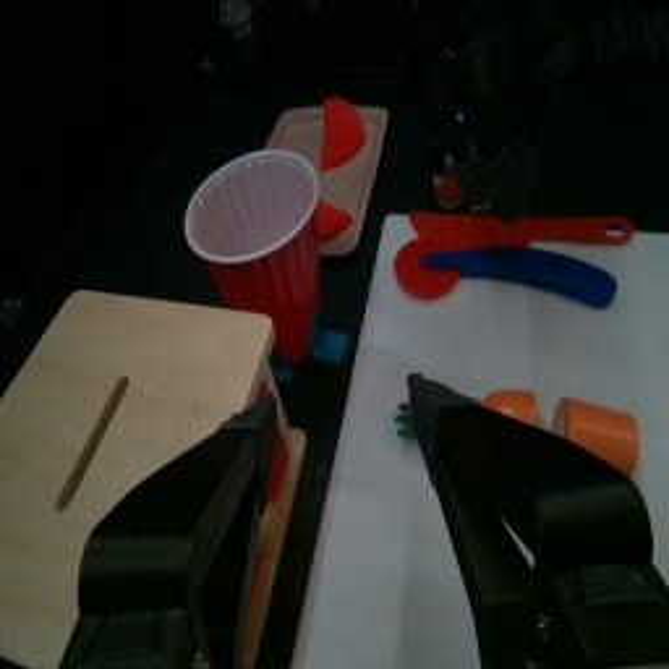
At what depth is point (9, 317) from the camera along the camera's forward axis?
0.384 m

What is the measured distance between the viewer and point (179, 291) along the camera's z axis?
15.80 inches

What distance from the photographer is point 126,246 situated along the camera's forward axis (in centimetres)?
45.1

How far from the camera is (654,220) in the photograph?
0.361 m

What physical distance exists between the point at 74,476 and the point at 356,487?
0.537 ft

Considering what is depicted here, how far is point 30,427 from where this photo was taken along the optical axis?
0.207 m

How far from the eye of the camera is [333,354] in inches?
13.19

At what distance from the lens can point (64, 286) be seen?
424 mm

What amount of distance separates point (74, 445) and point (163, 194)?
348 millimetres

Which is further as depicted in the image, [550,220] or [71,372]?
[550,220]

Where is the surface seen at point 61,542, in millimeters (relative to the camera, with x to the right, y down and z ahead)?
(-118, 66, 175)

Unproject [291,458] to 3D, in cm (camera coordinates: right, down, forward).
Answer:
(-3.1, 6.3, 28.2)

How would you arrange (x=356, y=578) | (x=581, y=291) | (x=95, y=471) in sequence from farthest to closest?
(x=581, y=291), (x=356, y=578), (x=95, y=471)

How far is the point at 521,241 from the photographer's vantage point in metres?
0.363

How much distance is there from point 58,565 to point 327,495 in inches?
6.09

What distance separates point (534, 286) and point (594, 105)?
23.9cm

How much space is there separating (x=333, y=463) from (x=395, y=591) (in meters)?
0.076

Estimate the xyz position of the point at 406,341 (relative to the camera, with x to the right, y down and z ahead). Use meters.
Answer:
(0.057, 0.002, 0.331)

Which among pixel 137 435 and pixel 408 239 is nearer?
pixel 137 435

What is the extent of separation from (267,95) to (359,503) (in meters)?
0.466

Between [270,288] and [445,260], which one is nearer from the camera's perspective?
[270,288]

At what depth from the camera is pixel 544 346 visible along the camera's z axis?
31.2 cm

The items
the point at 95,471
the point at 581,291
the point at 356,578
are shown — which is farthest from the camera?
the point at 581,291
